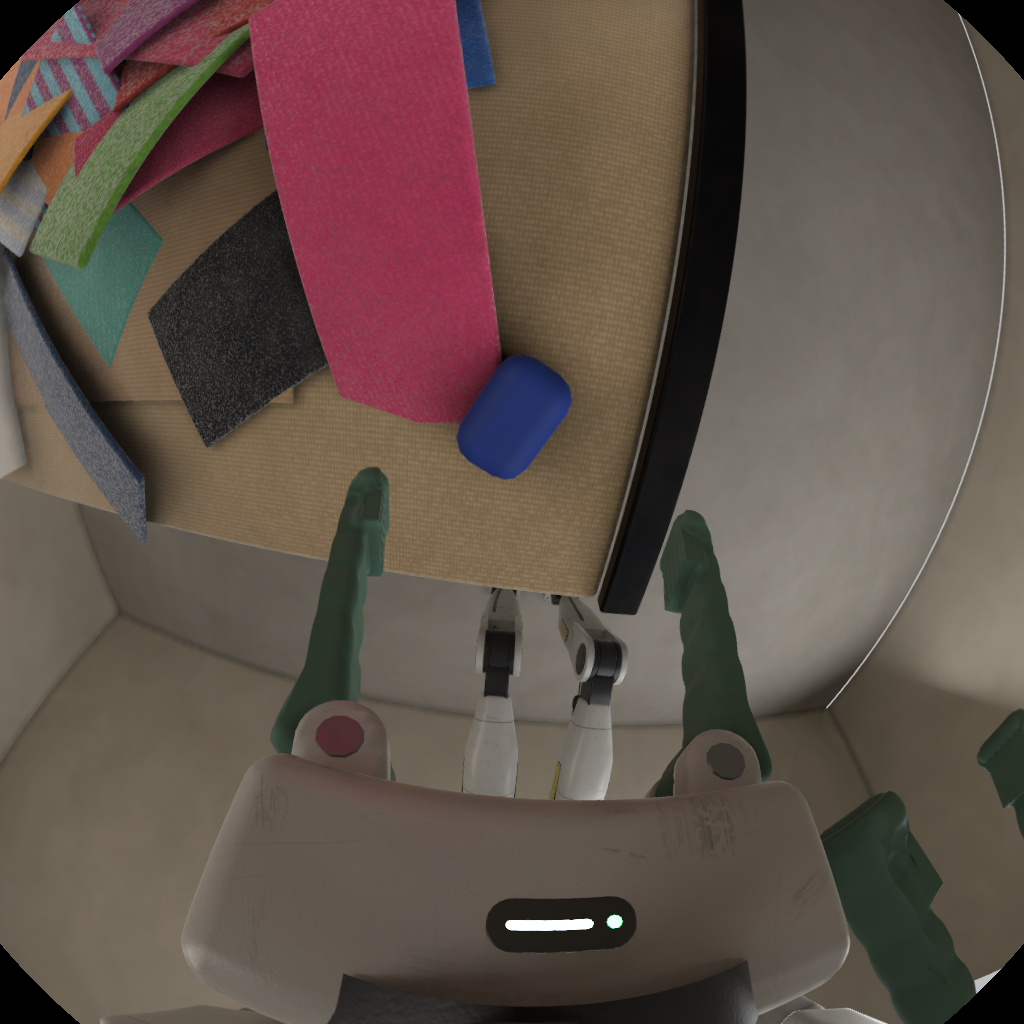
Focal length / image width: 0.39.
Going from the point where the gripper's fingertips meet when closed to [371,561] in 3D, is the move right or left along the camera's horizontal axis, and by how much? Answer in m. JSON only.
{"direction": "left", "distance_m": 0.060}

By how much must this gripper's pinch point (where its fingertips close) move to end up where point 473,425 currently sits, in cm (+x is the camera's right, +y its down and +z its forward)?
(-3.5, -6.3, 9.7)

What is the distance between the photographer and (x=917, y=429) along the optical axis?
966 mm

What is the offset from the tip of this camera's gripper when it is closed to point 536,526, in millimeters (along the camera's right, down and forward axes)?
(13, 9, 183)

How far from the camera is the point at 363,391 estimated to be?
30.4 cm

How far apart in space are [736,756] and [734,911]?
0.038 metres

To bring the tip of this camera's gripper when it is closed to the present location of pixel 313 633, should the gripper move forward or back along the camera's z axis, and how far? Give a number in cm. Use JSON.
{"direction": "back", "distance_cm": 9.1}

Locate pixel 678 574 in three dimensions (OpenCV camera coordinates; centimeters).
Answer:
(6.3, 2.4, 14.2)

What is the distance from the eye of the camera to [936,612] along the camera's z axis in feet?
3.658

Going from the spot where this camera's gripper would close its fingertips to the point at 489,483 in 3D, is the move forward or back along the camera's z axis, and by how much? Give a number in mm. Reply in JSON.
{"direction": "forward", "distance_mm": 166}

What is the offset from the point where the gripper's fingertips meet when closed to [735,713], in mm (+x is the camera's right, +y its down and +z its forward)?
(45, 45, -99)

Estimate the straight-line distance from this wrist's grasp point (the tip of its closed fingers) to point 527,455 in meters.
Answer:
0.114

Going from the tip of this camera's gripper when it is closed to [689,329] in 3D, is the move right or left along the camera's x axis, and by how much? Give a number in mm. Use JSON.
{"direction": "right", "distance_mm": 124}

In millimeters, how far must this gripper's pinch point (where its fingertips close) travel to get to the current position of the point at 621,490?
188

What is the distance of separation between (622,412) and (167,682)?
2272mm

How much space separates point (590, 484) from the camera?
1.114 feet

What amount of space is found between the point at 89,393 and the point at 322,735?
0.577 metres

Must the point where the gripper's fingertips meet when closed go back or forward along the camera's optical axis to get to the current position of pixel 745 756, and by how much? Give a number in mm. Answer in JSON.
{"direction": "back", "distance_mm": 112}

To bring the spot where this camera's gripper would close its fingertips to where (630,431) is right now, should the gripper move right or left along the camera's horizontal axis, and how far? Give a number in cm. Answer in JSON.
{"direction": "right", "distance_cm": 8.9}

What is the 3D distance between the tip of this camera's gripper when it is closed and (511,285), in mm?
195
